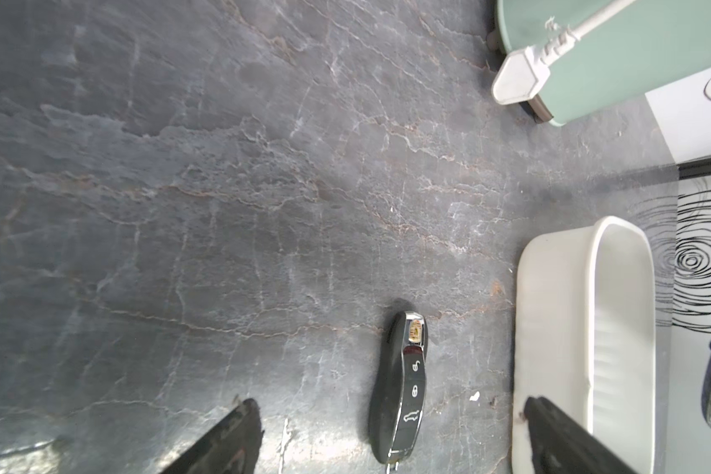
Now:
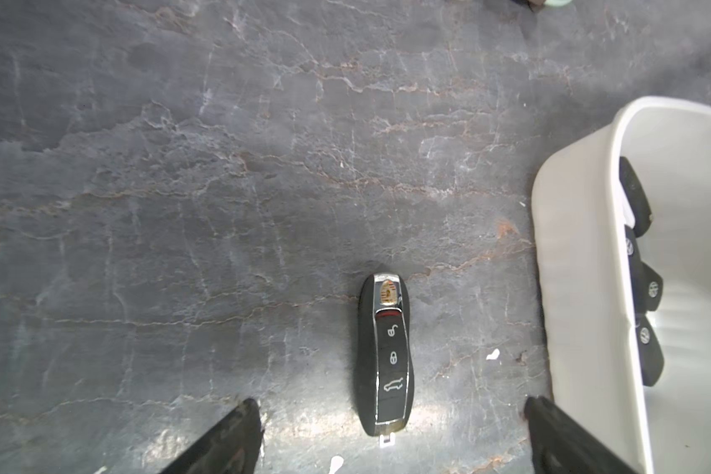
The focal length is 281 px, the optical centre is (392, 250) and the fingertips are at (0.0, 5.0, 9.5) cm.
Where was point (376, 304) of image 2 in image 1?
[405, 339]
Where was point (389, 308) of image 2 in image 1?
[415, 345]
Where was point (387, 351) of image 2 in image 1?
[410, 384]
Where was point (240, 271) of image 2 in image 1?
[295, 289]
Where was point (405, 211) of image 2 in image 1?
[431, 260]
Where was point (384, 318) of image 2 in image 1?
[410, 353]
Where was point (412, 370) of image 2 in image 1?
[423, 404]
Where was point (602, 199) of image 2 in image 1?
[580, 283]
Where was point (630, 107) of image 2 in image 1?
[604, 220]
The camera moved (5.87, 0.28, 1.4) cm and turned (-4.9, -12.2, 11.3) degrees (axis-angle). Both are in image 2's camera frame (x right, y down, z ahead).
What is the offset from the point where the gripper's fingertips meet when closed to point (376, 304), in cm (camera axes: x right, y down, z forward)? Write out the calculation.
Match in image 1: (405, 339)
Lens distortion: small
Without the rotation = (405, 339) rotated by (4.9, 12.2, -11.3) degrees = (481, 306)
Disparity in x = 481 - 376 = 105 px
Pixels from centre = 481 - 392 = 89 px
Depth = (focal length · move right - pixels from centre · move ahead) / disparity = (281 · 5.87 - 89 · 1.4) / 105 = (1649.47 - 124.6) / 105 = 1524.87 / 105 = 14.5 cm
Right of the camera ≈ -0.8 cm
Down from the camera ≈ 2.6 cm
From the fingertips = (right, down, depth) - fingertips = (-0.8, 2.6, 14.5) - (0.0, 5.0, 9.5) = (-0.8, -2.4, 5.0) cm
If I closed now, would that point be between the fingertips? no
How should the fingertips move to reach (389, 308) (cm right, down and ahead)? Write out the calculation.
Match in image 1: (415, 345)
Lens distortion: small
Without the rotation = (415, 345) rotated by (4.9, 12.2, -11.3) degrees = (492, 310)
Disparity in x = 492 - 389 = 103 px
Pixels from centre = 492 - 392 = 100 px
Depth = (focal length · move right - pixels from centre · move ahead) / disparity = (281 · 5.87 - 100 · 1.4) / 103 = (1649.47 - 140) / 103 = 1509.47 / 103 = 14.7 cm
Right of the camera ≈ -0.1 cm
Down from the camera ≈ 2.8 cm
From the fingertips = (right, down, depth) - fingertips = (-0.1, 2.8, 14.7) - (0.0, 5.0, 9.5) = (-0.1, -2.2, 5.2) cm
If I closed now, would that point be between the fingertips? no
